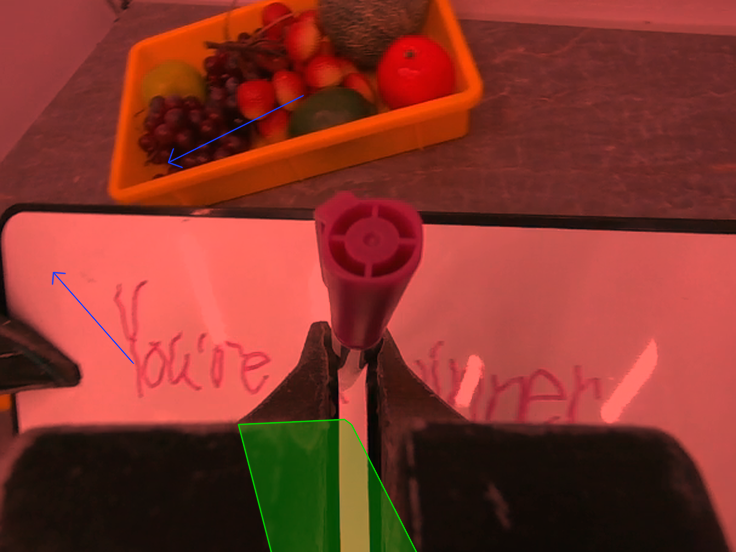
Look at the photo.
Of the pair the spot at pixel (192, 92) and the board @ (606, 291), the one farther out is the spot at pixel (192, 92).
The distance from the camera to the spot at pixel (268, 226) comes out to 9.4 inches.
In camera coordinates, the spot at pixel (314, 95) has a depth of 18.2 inches.
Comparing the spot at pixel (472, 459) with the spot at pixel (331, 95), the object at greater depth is the spot at pixel (331, 95).
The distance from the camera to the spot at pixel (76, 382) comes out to 11.3 inches.
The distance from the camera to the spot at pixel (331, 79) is 18.5 inches.
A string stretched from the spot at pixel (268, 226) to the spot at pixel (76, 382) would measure 6.5 inches.
